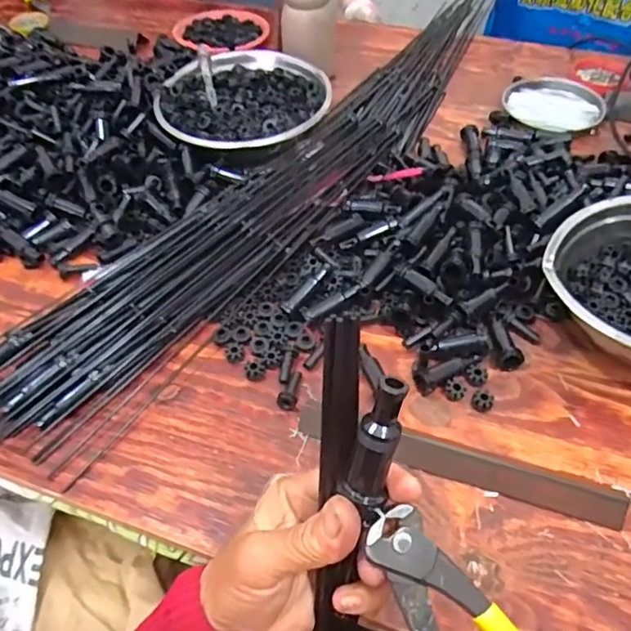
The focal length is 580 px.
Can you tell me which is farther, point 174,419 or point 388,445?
point 174,419

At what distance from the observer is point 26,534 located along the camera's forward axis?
81.3 cm

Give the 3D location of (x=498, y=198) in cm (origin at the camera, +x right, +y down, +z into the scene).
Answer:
(20.4, -13.1, 64.9)

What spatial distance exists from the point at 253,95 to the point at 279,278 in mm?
356

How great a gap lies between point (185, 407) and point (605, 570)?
36.4cm

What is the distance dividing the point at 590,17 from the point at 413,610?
1658 mm

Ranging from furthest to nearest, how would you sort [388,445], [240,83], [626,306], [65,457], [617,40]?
1. [617,40]
2. [240,83]
3. [626,306]
4. [65,457]
5. [388,445]

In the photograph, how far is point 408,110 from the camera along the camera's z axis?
83.2 cm

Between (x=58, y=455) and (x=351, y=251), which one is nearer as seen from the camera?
(x=58, y=455)

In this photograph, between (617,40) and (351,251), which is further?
(617,40)

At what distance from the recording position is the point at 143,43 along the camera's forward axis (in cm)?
100.9

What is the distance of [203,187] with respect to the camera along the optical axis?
686 mm

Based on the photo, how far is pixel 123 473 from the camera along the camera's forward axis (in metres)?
0.489

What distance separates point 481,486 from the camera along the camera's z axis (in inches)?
18.71

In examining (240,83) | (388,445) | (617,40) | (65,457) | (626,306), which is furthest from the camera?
(617,40)

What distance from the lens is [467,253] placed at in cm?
59.6

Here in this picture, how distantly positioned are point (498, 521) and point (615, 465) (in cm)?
11.6

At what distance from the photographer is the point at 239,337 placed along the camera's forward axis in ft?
1.874

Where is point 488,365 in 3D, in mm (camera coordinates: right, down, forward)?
(162, 47, 546)

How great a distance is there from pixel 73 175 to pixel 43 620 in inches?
24.67

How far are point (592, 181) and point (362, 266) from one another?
0.295 metres

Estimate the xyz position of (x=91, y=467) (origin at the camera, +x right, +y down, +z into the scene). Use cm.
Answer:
(-19.1, 13.0, 49.5)

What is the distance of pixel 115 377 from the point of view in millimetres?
538
